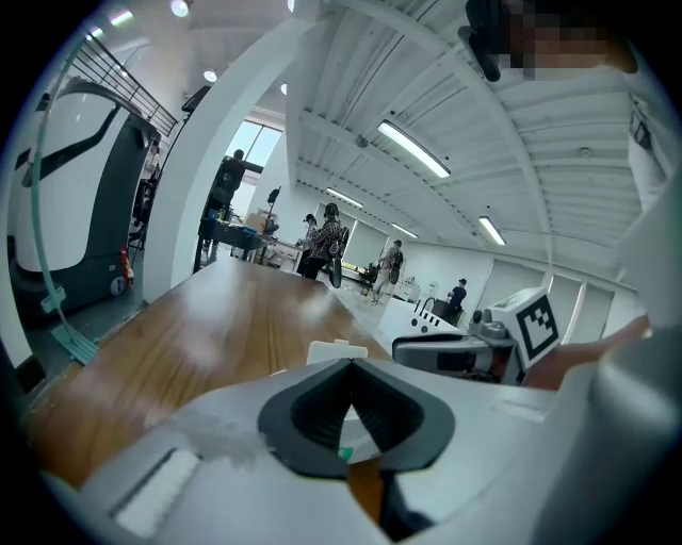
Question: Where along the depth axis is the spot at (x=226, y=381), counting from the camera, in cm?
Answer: 17.7 cm

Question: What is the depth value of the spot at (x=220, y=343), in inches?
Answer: 9.4 in

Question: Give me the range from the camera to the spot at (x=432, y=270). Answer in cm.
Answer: 470.1 cm

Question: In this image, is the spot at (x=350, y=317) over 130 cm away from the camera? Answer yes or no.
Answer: no

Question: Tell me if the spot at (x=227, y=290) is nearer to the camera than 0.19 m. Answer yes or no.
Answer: no

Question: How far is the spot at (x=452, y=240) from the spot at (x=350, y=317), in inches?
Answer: 198.1 in

